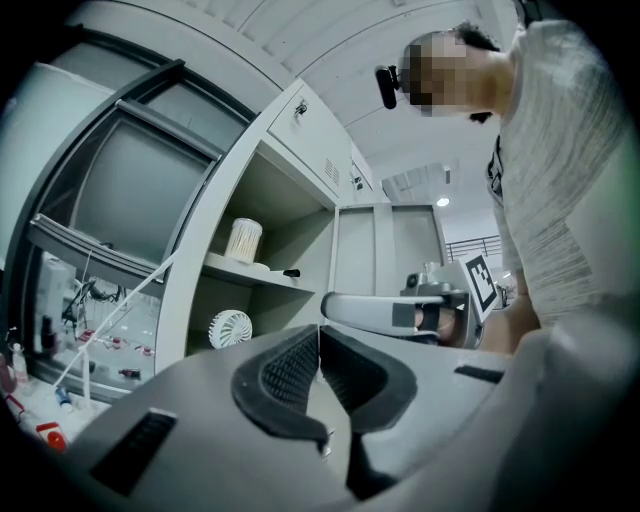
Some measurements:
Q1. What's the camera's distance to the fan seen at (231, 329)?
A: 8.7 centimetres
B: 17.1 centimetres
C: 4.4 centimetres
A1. B

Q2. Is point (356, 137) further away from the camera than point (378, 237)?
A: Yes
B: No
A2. A

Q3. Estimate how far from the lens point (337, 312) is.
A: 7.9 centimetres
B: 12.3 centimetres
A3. B

